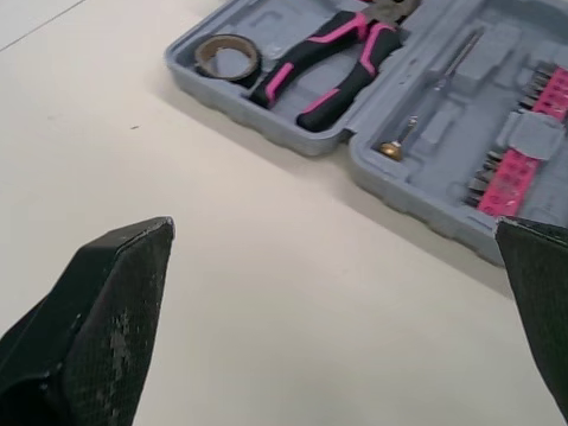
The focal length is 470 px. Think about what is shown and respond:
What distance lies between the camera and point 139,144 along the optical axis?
0.256 m

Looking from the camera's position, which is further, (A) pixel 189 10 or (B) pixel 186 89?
(A) pixel 189 10

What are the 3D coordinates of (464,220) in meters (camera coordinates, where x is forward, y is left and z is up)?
(0.207, -0.081, -0.003)

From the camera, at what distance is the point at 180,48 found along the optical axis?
277 mm

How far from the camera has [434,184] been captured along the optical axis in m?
0.233

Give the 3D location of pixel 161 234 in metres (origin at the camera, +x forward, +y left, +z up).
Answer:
(0.094, 0.024, -0.004)

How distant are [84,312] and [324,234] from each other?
6.64 inches

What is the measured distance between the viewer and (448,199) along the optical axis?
0.228 meters

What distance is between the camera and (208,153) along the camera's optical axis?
252 millimetres

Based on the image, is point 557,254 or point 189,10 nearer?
point 557,254

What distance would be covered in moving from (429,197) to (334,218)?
0.046 metres

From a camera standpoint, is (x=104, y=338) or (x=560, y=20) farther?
(x=560, y=20)

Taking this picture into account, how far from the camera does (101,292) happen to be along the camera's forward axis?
66 millimetres

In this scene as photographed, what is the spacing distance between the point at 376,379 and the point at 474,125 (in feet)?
0.486

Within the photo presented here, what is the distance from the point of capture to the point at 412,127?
249 millimetres

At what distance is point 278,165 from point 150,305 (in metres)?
0.168

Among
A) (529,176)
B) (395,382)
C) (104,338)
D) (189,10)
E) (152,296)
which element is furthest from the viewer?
(189,10)

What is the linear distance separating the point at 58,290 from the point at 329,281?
0.511ft

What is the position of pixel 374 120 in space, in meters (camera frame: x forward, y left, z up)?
(0.242, -0.048, 0.049)

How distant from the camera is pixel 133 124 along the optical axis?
0.863ft

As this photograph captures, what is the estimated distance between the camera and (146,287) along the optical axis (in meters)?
0.084

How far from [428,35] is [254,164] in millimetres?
137

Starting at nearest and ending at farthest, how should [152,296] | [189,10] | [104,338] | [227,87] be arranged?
[104,338], [152,296], [227,87], [189,10]
